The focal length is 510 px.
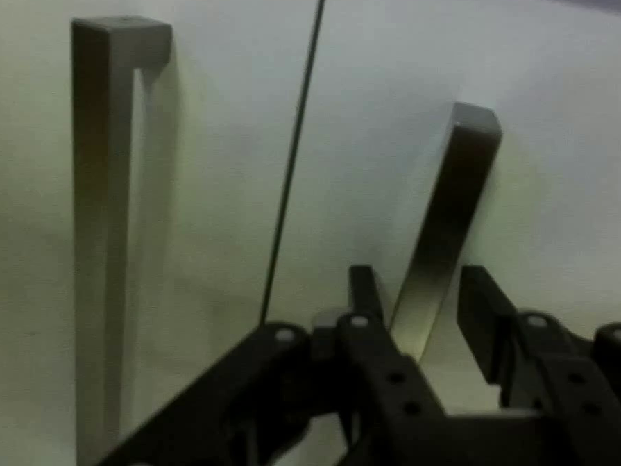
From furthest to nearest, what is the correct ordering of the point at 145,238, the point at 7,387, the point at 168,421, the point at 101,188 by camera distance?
the point at 7,387 → the point at 145,238 → the point at 101,188 → the point at 168,421

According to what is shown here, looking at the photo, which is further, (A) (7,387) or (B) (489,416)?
(A) (7,387)

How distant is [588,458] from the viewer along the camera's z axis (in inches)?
2.91

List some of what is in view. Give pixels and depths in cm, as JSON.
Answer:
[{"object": "matching door", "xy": [0, 240], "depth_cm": 22.6}]

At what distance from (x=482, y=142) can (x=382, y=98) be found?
4.2 cm

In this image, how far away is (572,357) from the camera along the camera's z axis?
4.07 inches

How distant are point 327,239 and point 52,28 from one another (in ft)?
0.390

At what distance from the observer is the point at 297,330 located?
4.77 inches

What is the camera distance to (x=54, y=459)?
28.5cm

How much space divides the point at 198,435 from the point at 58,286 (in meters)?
0.168

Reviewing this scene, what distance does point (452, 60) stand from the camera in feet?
0.487

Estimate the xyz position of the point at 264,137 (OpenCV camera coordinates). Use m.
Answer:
(-0.016, -0.032, 0.175)

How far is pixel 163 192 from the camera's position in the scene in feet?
0.637

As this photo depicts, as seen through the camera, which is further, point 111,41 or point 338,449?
point 338,449

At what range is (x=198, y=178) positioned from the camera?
7.39 inches

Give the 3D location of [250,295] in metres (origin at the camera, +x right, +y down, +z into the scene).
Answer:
(-0.024, 0.025, 0.205)

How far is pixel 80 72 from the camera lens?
5.89 inches
